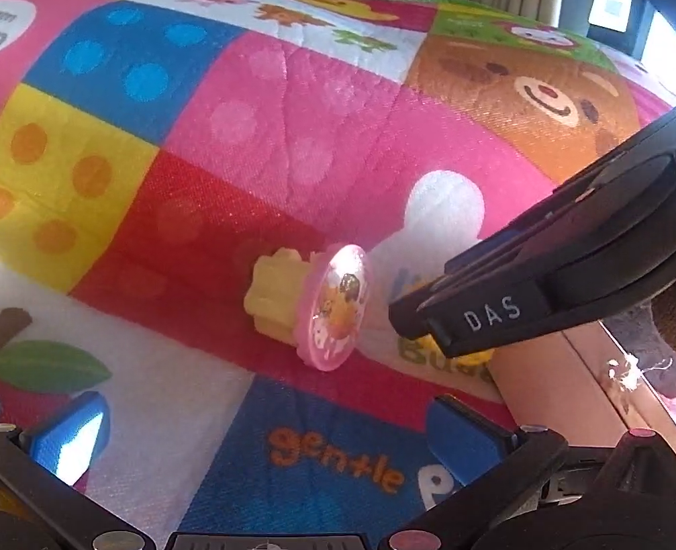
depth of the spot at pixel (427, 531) 0.067 m
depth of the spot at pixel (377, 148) 0.257 m
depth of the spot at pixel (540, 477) 0.081 m
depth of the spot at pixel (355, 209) 0.255 m
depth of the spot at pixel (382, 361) 0.238 m
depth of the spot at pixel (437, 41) 0.369 m
